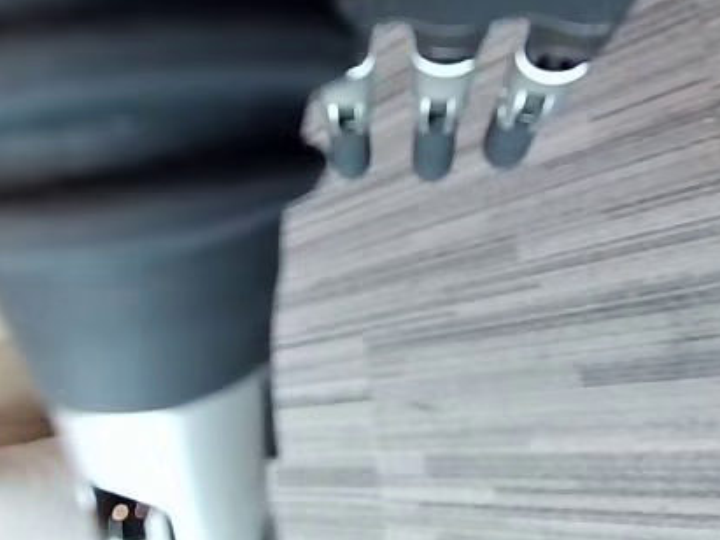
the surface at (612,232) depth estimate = 0.560 m.
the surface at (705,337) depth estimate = 0.512 m.
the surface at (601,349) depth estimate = 0.561 m.
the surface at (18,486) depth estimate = 0.930 m.
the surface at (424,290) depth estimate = 0.679 m.
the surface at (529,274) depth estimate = 0.605 m.
